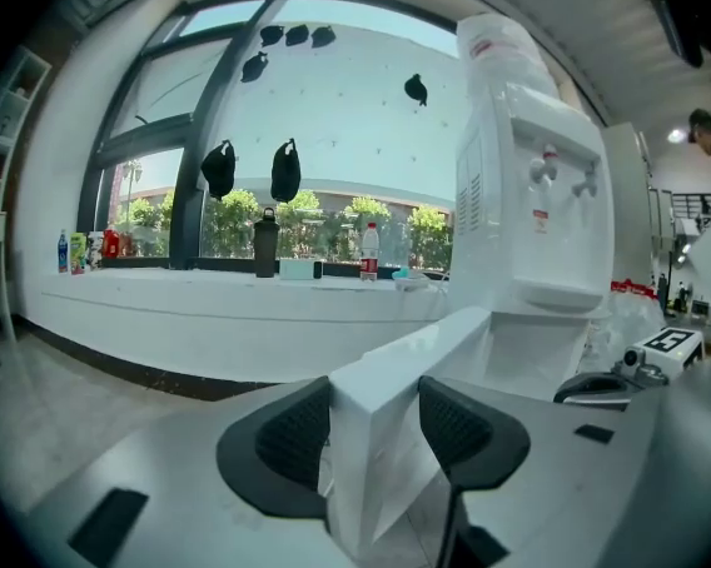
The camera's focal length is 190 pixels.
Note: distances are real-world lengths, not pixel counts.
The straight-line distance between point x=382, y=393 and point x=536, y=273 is 34.9 cm.
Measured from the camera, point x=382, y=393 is 8.5 cm away.
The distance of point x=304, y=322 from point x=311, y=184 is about 61.4 cm.
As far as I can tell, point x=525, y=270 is 24.7 cm from the camera.
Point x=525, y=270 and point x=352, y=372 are 32.9 cm apart.
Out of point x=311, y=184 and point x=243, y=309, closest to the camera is point x=243, y=309.
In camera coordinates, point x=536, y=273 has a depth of 24.6 cm.
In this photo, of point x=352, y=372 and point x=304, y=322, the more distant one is point x=304, y=322.
